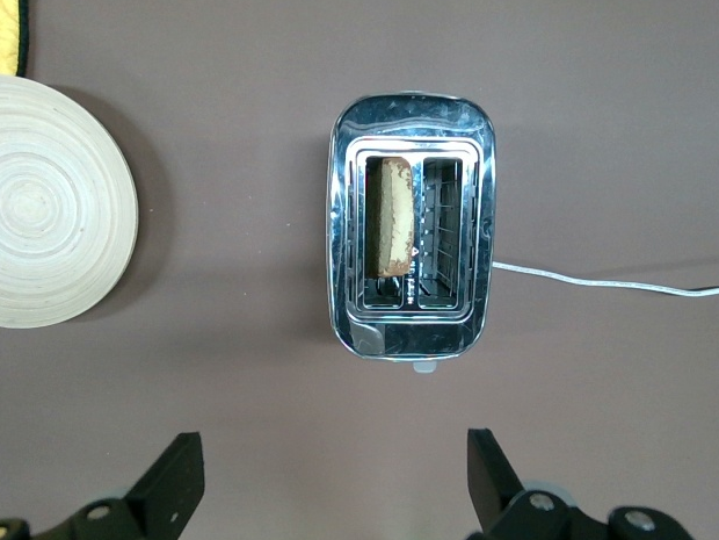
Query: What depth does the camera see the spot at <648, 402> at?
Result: 626 mm
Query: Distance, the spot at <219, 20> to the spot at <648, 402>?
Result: 767 mm
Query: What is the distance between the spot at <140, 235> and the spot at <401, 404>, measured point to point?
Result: 417 mm
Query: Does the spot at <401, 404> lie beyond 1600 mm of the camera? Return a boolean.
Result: false
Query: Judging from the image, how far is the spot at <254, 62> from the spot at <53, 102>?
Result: 238 mm
